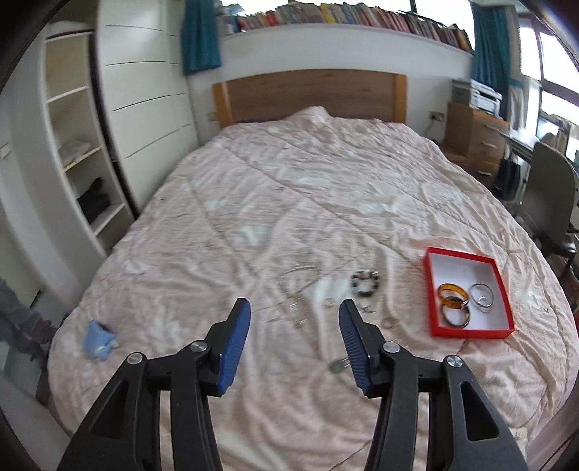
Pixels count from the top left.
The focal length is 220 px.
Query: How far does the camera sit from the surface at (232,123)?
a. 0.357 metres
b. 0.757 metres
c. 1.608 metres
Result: c
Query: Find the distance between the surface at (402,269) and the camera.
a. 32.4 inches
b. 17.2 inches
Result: b
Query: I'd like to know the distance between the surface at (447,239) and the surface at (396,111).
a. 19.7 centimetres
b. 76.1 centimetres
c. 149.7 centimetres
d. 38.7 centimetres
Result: c
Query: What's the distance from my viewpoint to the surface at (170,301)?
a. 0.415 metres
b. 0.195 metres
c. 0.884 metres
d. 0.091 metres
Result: a
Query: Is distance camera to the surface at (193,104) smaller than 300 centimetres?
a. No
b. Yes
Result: b
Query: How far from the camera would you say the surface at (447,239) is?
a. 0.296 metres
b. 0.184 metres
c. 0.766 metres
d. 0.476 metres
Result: d
